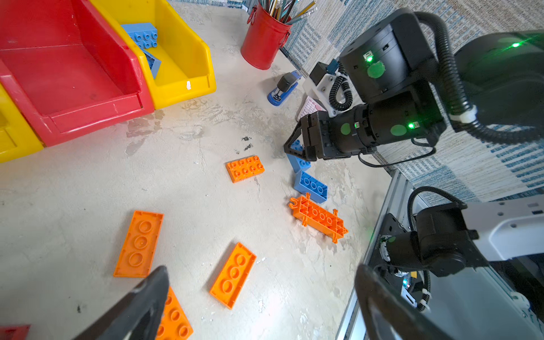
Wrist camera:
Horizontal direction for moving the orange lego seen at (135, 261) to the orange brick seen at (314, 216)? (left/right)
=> right
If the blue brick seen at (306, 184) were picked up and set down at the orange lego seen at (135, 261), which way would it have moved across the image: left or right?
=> left
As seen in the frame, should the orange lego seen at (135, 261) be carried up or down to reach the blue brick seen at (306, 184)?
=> up
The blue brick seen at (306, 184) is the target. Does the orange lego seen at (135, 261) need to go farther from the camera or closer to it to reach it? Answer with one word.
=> farther
